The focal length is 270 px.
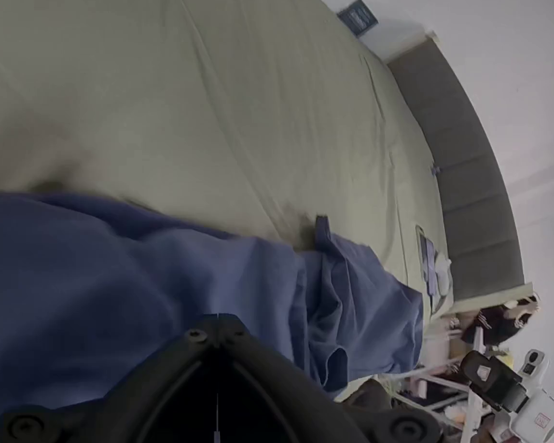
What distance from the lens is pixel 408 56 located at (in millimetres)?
1041

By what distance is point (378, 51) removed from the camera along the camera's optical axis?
3.771 ft

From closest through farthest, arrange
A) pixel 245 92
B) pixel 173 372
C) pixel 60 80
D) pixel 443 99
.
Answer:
pixel 173 372 < pixel 60 80 < pixel 245 92 < pixel 443 99

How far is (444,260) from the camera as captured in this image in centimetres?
79.0

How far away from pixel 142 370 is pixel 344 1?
4.524ft

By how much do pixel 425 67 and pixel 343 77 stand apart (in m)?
0.749

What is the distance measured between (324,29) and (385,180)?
44.0 cm

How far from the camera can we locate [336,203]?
0.361 m

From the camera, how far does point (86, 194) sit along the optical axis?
0.123 m

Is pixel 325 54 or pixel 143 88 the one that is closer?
pixel 143 88

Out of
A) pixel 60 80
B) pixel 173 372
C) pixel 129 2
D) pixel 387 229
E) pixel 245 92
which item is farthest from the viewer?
pixel 387 229

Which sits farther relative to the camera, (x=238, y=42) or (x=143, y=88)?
(x=238, y=42)

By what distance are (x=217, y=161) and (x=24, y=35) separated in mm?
177

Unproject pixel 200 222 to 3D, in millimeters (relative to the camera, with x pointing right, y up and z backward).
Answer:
(-53, -1, -185)

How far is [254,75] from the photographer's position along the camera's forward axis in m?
0.285

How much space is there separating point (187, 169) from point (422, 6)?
1.493 metres

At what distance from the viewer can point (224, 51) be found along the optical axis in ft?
0.827

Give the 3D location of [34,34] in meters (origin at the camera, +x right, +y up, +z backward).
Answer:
(-0.154, 0.124, -0.100)

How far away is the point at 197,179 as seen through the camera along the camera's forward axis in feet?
0.624

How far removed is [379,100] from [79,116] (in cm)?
86.0

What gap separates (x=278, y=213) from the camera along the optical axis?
10.09 inches

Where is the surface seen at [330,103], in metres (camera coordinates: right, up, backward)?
(0.099, 0.200, -0.447)

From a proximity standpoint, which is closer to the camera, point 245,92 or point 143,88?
point 143,88
